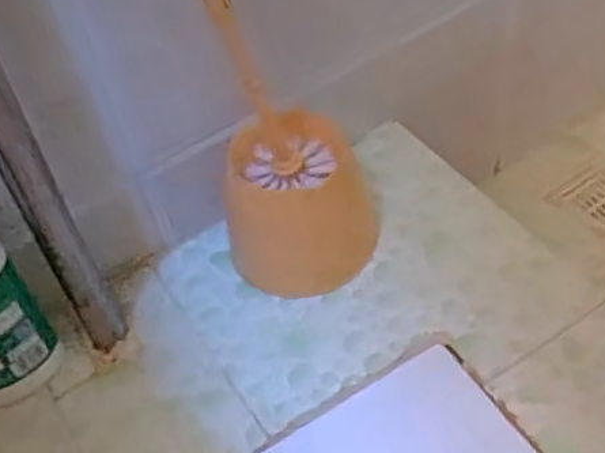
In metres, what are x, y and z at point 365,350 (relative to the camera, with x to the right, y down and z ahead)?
(0.051, 0.100, 0.616)

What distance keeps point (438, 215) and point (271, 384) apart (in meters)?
0.219

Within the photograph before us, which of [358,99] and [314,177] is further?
[358,99]

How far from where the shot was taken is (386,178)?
2.329ft

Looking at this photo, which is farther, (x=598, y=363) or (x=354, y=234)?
(x=354, y=234)

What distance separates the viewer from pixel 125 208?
2.131ft

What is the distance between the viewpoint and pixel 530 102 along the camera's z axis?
937 millimetres

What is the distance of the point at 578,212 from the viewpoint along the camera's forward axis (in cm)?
92.3

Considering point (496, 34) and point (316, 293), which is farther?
point (496, 34)

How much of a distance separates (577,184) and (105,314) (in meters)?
0.603

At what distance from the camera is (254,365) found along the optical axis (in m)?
0.616

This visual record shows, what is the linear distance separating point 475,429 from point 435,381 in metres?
0.048

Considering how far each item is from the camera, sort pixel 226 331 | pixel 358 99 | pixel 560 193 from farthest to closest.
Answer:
1. pixel 560 193
2. pixel 358 99
3. pixel 226 331

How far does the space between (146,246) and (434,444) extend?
30.1 centimetres

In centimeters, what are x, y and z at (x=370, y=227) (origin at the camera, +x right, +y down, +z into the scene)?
(5.8, 0.1, 65.1)

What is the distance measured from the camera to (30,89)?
55.1 centimetres

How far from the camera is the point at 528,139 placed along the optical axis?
37.70 inches

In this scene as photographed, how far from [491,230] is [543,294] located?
7.9cm

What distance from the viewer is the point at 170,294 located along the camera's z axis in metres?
0.677

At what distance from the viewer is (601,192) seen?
3.080 ft

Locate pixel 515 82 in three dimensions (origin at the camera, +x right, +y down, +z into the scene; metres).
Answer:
(0.254, -0.171, 0.915)

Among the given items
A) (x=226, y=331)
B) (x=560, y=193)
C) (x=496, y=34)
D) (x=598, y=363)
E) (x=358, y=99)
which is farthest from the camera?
(x=560, y=193)

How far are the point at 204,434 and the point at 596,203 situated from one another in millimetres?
586
